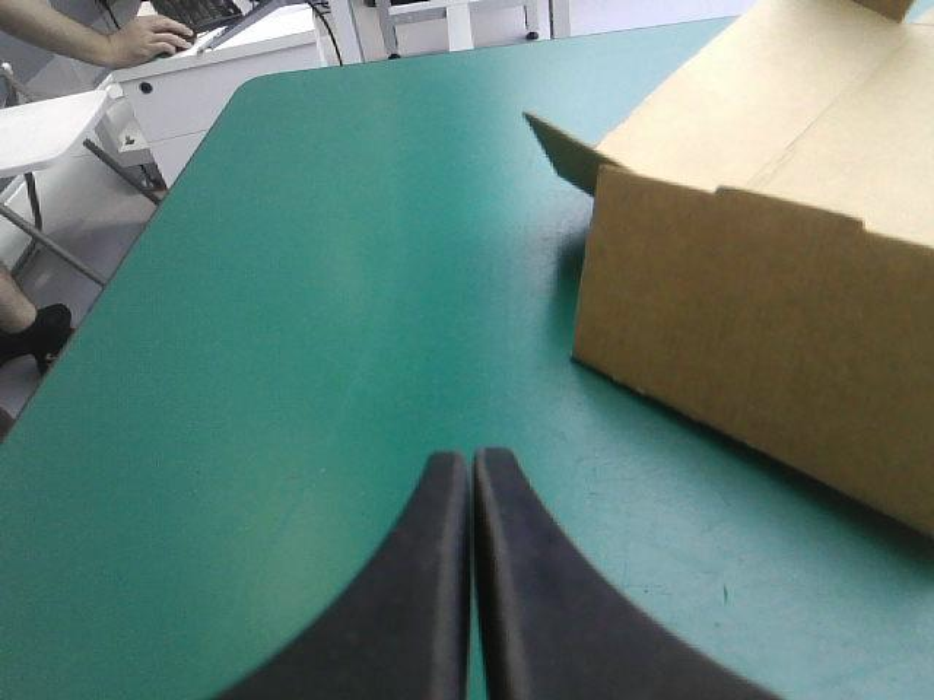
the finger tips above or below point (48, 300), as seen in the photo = below
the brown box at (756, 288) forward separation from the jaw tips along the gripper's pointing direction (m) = 0.166
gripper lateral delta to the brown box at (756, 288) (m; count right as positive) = 0.115
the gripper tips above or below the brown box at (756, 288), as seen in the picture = below
